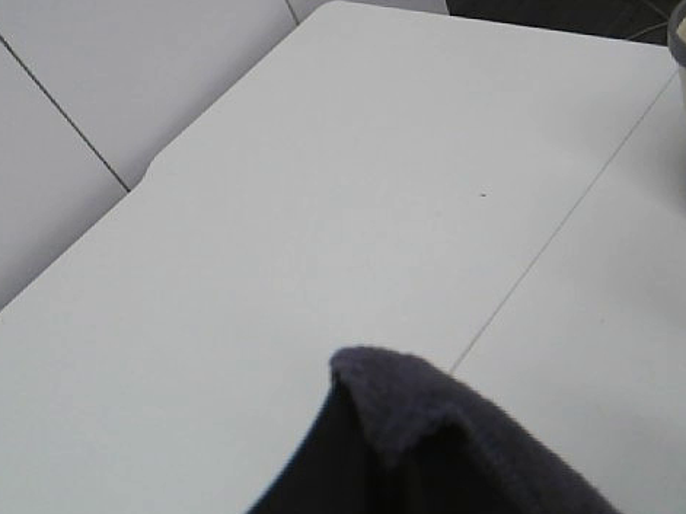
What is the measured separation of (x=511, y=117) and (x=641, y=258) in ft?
0.811

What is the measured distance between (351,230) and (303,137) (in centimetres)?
19.7

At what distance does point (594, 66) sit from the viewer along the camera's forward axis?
79.6 cm

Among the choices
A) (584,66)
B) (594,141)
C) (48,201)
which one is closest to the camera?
(594,141)

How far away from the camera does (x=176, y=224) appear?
903 mm

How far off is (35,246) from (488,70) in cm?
60.5

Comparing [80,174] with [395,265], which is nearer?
[395,265]

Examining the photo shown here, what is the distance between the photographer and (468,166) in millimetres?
774

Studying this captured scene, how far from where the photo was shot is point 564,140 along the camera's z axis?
742 mm

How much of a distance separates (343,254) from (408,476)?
2.225 feet

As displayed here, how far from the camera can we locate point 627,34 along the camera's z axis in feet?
6.869

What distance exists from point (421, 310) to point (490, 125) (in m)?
0.252

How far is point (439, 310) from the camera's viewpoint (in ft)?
2.189

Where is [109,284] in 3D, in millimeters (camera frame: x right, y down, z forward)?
(-278, 33, 876)

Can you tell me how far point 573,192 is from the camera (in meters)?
0.695

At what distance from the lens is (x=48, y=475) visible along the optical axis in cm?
72.4

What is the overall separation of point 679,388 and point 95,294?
0.644m

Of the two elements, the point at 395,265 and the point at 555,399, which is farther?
the point at 395,265

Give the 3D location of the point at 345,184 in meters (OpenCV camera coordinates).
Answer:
(0.003, -0.085, 0.832)

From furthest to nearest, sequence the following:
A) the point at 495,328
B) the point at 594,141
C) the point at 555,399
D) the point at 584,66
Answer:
the point at 584,66
the point at 594,141
the point at 495,328
the point at 555,399

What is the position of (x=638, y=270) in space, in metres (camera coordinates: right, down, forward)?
(0.255, 0.011, 0.613)

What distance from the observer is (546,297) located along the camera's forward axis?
0.631 m
